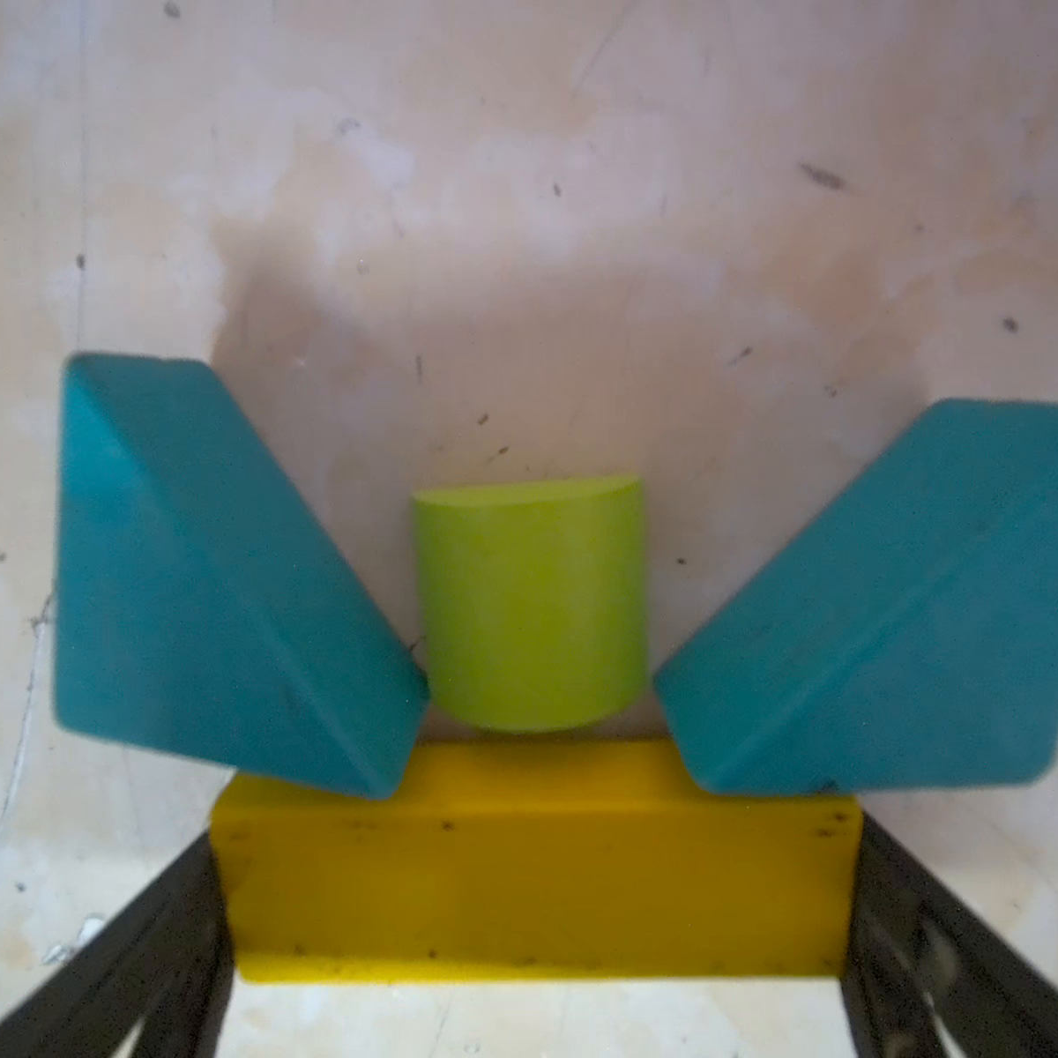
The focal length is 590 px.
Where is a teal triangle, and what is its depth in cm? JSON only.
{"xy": [884, 666], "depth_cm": 6.7}
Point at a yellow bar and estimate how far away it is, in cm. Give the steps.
Pixel: (543, 861)
Edge pixels: (219, 865), (856, 855)
Span in pixels = sqrt((856 - 219)**2 + (865 - 855)**2) = 637 px
Actual span ~ 8.8 cm
Distance = focal length * actual span / span in pixels = 590 * 8.8 / 637 = 8.2 cm
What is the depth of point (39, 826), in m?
0.106
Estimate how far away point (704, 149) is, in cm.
8.5
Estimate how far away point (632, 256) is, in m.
0.088
